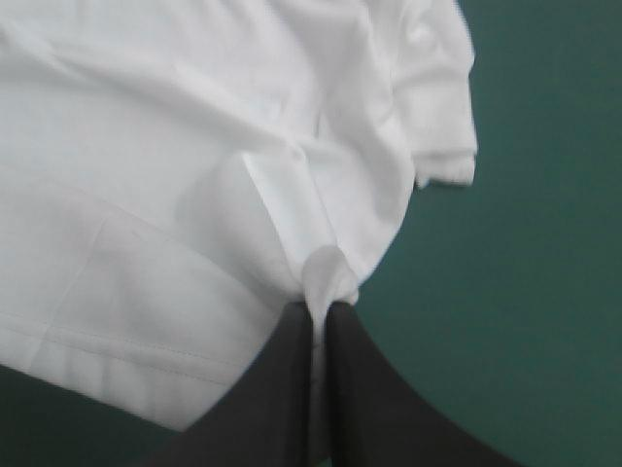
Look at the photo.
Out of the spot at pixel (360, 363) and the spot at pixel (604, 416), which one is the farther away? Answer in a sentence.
When the spot at pixel (360, 363) and the spot at pixel (604, 416) are compared by camera distance, the farther is the spot at pixel (604, 416).
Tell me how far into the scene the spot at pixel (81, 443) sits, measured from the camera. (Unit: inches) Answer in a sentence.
The spot at pixel (81, 443) lies at roughly 11.4in from the camera.
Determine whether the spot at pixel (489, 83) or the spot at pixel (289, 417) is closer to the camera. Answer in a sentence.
Of the spot at pixel (289, 417) and the spot at pixel (489, 83), the one nearer the lens is the spot at pixel (289, 417).
